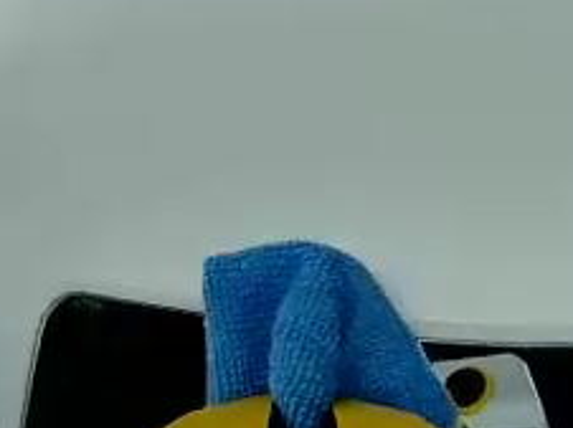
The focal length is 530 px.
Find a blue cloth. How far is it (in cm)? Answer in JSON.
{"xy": [302, 325], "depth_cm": 10.6}
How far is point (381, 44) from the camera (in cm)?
17.0
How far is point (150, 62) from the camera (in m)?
0.200
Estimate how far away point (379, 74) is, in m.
0.166
